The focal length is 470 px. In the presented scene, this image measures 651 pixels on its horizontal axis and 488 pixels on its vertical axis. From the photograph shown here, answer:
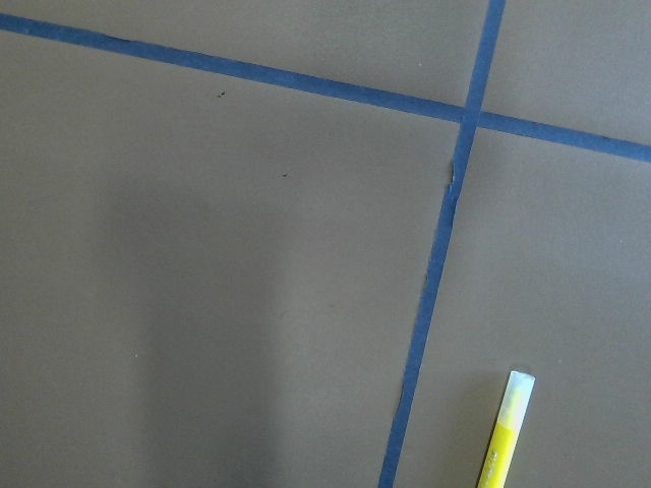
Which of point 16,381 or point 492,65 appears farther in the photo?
point 16,381

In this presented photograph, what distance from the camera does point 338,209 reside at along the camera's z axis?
30.9 cm

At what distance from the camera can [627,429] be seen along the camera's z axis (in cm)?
32.3

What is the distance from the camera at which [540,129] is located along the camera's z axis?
0.303 m

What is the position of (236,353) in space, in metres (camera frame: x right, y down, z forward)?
(-0.061, 0.075, 0.318)

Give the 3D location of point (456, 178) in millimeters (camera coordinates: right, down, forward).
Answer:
(84, -42, 306)

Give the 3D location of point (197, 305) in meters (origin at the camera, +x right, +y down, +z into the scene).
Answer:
(-0.086, 0.042, 0.315)

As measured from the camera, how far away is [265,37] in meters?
0.298

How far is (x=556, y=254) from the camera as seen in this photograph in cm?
31.1

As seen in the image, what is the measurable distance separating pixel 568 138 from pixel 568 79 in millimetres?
37

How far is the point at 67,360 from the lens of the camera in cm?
31.8

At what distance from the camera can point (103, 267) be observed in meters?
0.312

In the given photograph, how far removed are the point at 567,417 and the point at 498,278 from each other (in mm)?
109

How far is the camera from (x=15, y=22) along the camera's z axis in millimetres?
297

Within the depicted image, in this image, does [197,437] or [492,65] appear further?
[197,437]

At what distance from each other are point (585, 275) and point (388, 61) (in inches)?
7.53

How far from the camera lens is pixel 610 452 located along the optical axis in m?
0.324

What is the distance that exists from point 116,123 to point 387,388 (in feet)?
0.821

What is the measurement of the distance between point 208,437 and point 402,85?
0.884 ft

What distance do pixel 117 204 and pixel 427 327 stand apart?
0.221 meters
